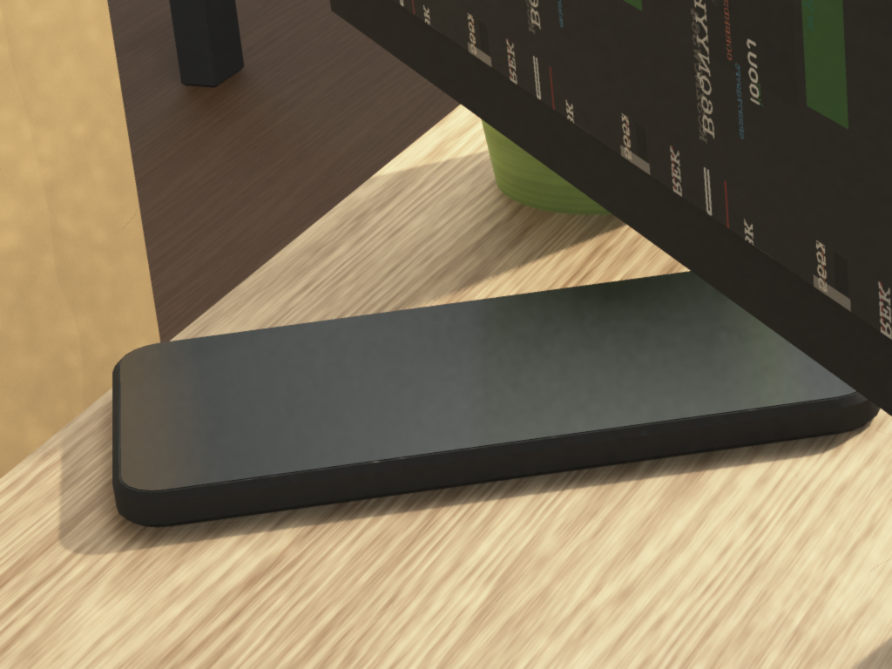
[request] I want to know how far point (692, 287) is from the camera. Measure in cm.
[reply] 65.0
[request] Distance of the phone at (457, 398) from the lens? Measure in cm.
[reply] 61.0
[request] Which lies at the greater depth: point (571, 195) or point (253, 444)?
[reply] point (571, 195)
